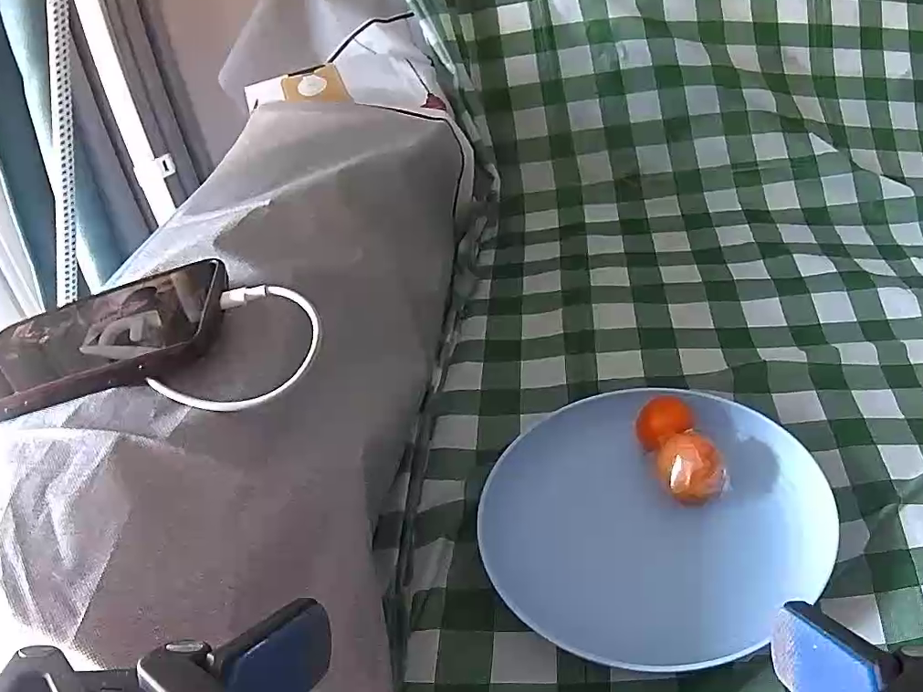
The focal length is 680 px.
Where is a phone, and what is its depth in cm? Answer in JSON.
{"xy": [141, 329], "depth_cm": 27.2}
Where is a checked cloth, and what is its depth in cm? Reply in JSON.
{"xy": [795, 102], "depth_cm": 59.5}
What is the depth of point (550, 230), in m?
0.629
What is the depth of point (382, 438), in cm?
34.9
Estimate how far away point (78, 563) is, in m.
0.203
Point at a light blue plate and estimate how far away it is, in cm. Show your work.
Position in the image: (628, 576)
Edge pixels: (477, 530), (837, 530)
Size in pixels = 837 - 477 = 360 px
Real size ≈ 19.2 cm
Distance from the camera = focal length × real size / size in pixels = 680 × 19.2 / 360 = 36.3 cm
